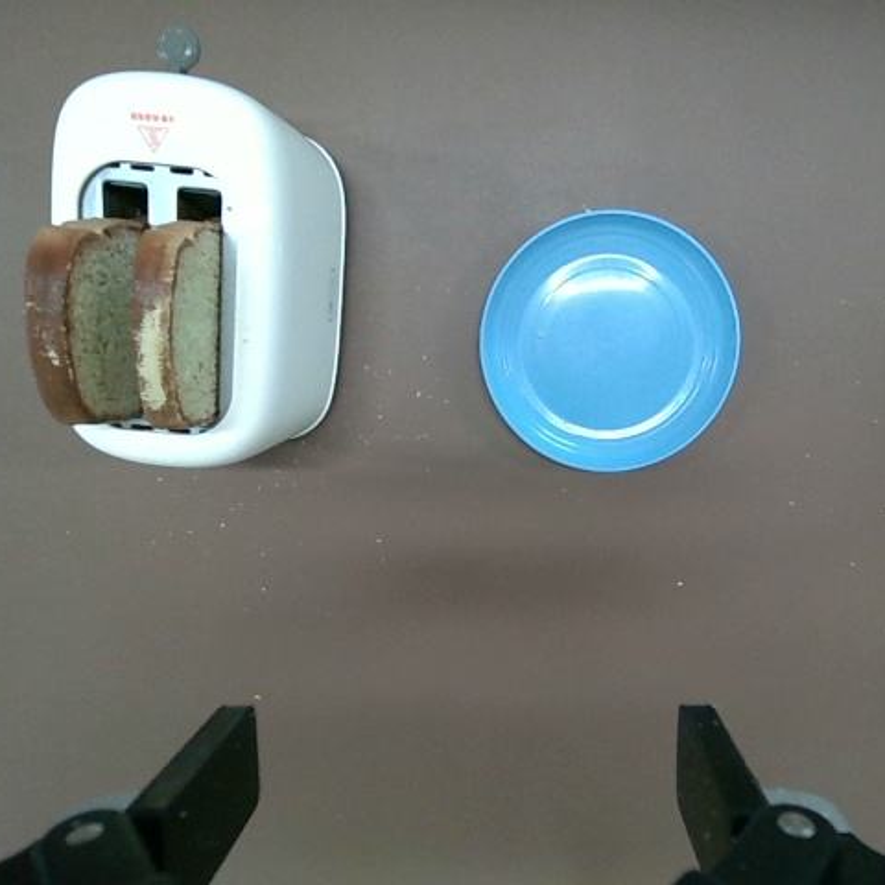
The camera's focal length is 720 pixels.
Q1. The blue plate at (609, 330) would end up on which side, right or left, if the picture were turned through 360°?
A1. right

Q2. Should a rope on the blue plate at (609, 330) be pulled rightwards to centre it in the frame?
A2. no

